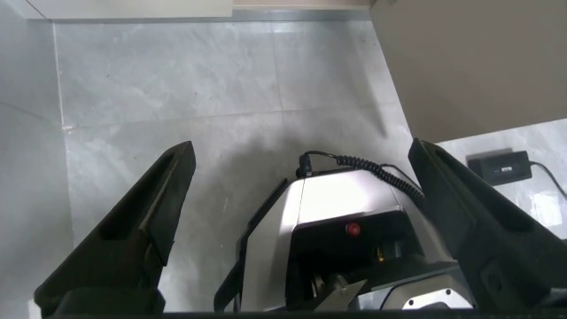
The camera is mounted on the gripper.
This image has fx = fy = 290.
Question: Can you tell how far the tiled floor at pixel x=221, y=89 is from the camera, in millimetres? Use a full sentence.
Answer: In camera coordinates, the tiled floor at pixel x=221, y=89 has a depth of 801 millimetres.

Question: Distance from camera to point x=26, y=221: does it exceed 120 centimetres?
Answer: no

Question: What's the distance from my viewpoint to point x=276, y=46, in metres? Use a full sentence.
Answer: Seen from the camera, point x=276, y=46 lies at a depth of 0.845 metres.

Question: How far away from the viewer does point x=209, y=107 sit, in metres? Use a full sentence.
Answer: In camera coordinates, point x=209, y=107 has a depth of 0.791 metres.

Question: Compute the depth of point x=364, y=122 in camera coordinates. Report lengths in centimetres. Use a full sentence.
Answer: Point x=364, y=122 appears at a camera distance of 88.7 centimetres.

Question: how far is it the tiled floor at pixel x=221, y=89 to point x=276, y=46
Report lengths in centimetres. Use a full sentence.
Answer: Point x=276, y=46 lies at a distance from the tiled floor at pixel x=221, y=89 of about 21.1 centimetres.

